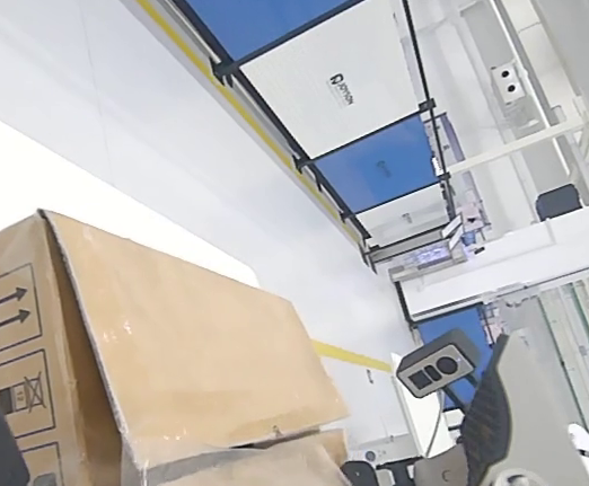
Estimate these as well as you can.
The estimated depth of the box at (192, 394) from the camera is 25 centimeters.
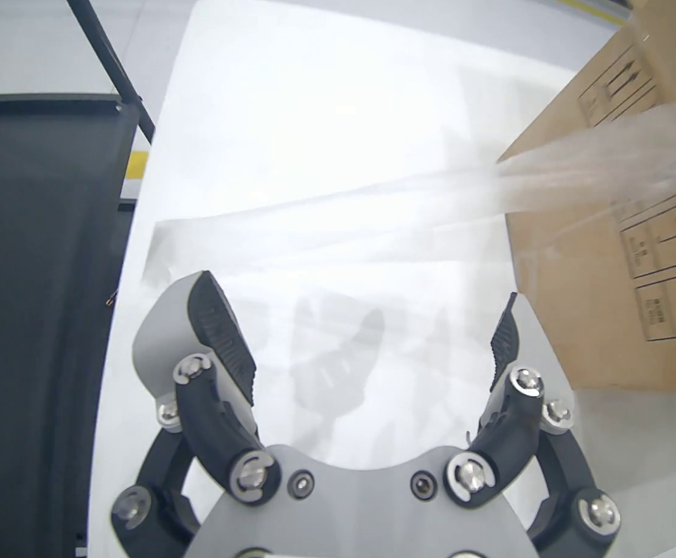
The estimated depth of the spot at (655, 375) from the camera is 15 centimeters.
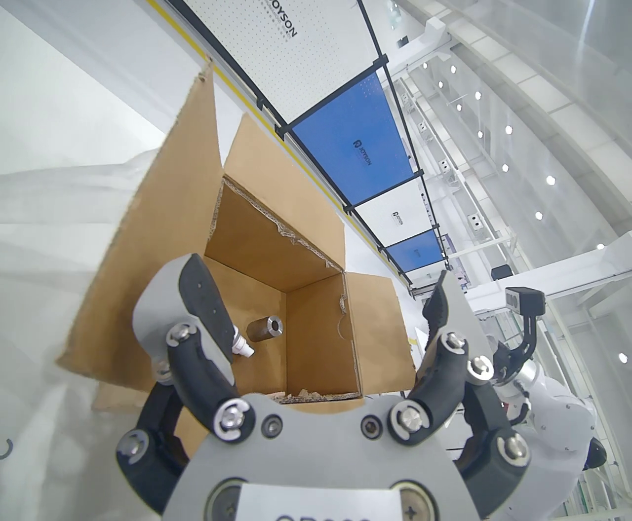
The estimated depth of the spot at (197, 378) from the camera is 7 centimeters.
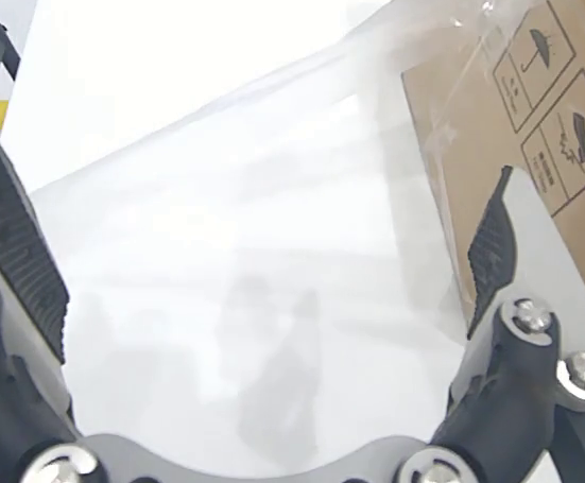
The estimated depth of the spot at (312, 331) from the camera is 28 centimeters.
